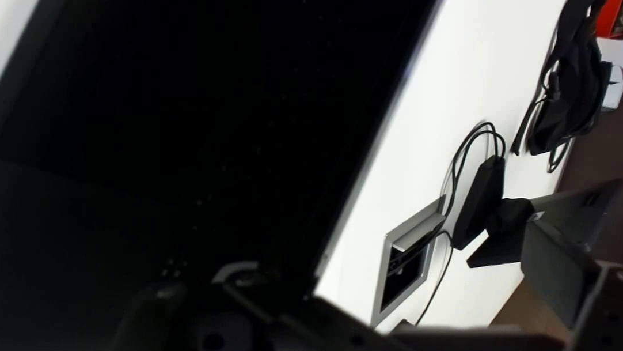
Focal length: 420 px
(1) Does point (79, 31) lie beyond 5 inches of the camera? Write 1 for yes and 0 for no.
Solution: 1
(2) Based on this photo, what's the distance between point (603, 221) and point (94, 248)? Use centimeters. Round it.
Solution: Approximately 66 centimeters.
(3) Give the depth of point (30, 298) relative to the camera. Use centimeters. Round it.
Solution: Approximately 21 centimeters.
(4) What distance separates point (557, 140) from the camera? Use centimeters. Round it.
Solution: Approximately 86 centimeters.
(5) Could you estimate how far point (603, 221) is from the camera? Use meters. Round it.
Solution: Approximately 0.60 meters.
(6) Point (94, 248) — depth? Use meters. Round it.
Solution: Approximately 0.22 meters.
